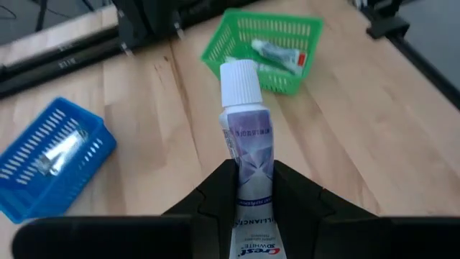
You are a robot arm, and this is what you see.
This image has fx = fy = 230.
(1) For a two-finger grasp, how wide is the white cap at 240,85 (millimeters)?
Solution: 15 millimeters
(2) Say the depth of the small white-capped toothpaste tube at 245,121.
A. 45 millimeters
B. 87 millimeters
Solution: B
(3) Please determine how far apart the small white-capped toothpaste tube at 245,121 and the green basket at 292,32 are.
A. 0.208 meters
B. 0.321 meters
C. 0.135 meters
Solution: B
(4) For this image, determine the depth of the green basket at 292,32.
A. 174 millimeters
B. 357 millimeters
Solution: B
